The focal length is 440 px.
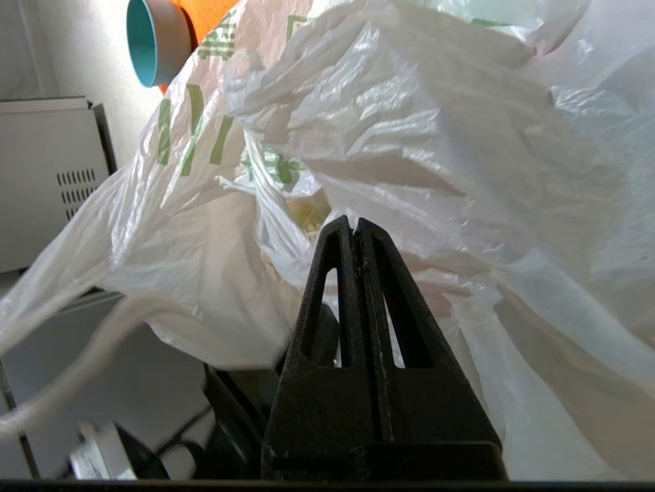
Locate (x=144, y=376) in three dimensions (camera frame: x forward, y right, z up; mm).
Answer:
(901, -374, -267)

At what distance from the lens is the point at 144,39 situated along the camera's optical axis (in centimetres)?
58.0

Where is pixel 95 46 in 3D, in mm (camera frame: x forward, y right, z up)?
(850, -451, 389)

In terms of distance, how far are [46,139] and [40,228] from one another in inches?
7.07

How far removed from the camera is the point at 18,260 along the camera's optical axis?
867 mm

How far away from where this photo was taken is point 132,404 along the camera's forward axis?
2.910ft

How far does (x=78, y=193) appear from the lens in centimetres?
91.3

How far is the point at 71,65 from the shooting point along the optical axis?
1.02m

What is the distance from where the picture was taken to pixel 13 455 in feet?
2.50

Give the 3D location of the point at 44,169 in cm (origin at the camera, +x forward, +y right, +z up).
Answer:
(87.3, -56.7, 15.4)

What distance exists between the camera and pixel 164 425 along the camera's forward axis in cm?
93.3

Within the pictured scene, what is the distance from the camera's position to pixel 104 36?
802 millimetres

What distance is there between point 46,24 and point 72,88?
20.8 cm

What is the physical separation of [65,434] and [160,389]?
0.607ft

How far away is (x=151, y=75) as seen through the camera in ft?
1.87

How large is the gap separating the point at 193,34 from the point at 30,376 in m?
0.65
